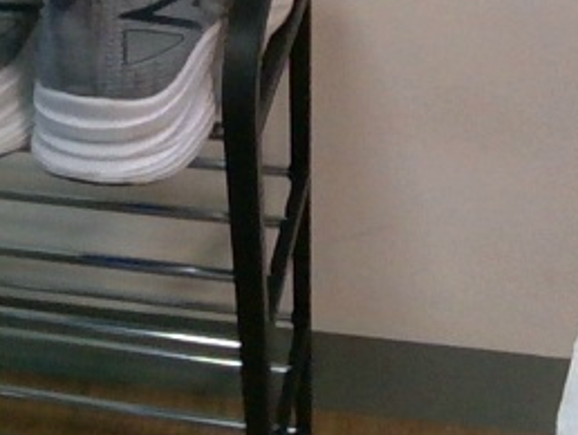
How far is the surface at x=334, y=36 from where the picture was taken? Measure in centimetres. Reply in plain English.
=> The z-distance from the camera to the surface at x=334, y=36 is 61.0 cm.
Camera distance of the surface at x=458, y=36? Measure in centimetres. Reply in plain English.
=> Looking through the camera, the surface at x=458, y=36 is about 60.1 cm away.
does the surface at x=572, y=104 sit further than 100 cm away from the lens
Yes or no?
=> no
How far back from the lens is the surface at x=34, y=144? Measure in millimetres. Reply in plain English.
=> The range from the camera to the surface at x=34, y=144 is 431 mm.
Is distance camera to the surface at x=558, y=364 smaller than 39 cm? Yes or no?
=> no
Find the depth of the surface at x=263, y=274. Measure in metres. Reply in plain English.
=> The surface at x=263, y=274 appears at a camera distance of 0.443 m.
